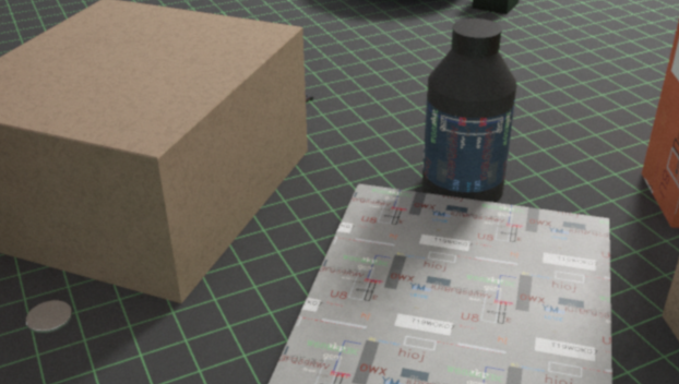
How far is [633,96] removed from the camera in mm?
666

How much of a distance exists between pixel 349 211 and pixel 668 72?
227mm

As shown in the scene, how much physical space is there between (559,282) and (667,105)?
0.156m

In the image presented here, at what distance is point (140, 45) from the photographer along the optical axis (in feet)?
1.705

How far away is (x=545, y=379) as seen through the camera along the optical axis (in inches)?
15.43

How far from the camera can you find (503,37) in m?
0.770

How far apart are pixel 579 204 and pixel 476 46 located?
0.137 metres

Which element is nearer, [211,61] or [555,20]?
[211,61]

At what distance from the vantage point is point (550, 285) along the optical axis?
0.450 meters

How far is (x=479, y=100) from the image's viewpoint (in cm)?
48.7

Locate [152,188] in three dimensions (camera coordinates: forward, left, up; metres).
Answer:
(0.416, 0.098, 0.002)

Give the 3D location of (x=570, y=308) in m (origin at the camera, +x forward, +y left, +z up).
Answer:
(0.434, -0.126, -0.064)

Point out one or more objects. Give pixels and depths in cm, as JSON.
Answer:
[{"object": "coin", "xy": [48, 316], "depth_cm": 44.9}, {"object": "box", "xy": [123, 142], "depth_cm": 41.6}]

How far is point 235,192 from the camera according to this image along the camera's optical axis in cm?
49.6

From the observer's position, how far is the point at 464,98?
1.601 feet
